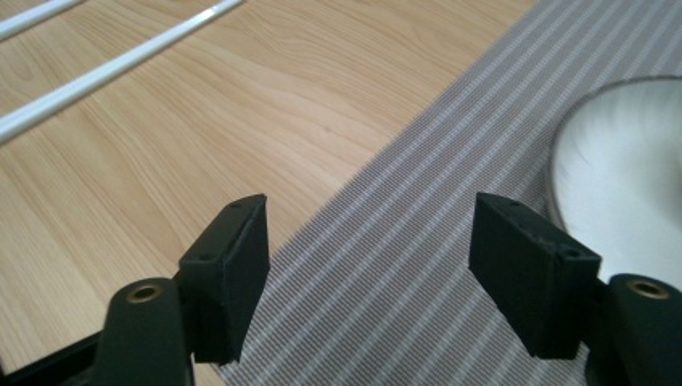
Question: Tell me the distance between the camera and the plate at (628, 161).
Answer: Approx. 20.1 centimeters

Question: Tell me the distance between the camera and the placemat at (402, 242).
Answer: Approx. 18.3 centimeters

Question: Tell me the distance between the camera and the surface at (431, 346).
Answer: Approx. 15.8 centimeters

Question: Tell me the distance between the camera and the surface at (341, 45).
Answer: Approx. 26.1 centimeters

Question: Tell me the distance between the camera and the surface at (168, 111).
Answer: Approx. 22.7 centimeters

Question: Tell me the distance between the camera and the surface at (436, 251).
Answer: Approx. 18.1 centimeters

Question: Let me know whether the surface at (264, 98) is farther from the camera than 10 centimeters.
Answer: Yes

